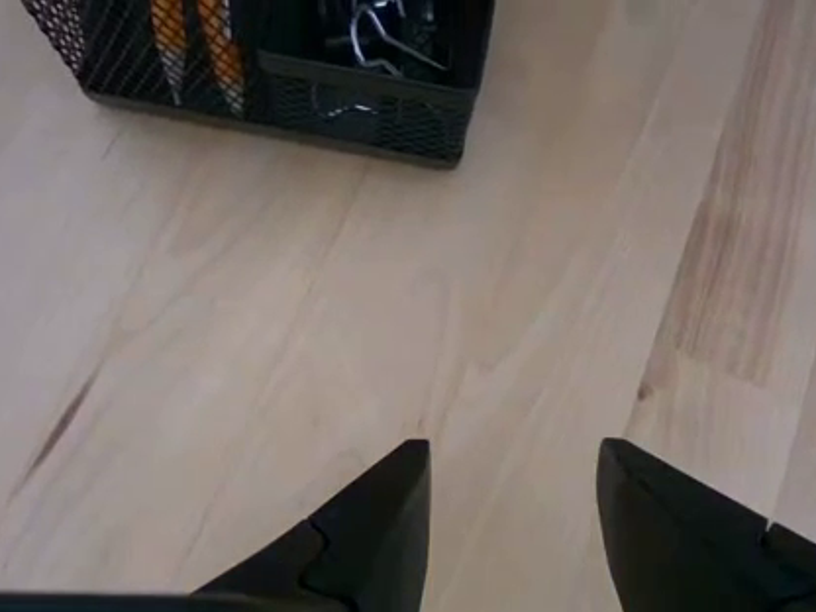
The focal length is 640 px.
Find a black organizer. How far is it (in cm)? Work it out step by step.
Location: (240, 63)
Edges: (79, 82), (479, 82)
Span in pixels = 479 − 79 = 400 px
Actual span ≈ 10.8 cm
Depth = focal length × actual span / span in pixels = 640 × 10.8 / 400 = 17.3 cm
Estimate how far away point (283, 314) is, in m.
0.172
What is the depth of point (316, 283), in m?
0.175
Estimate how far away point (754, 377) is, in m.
0.184
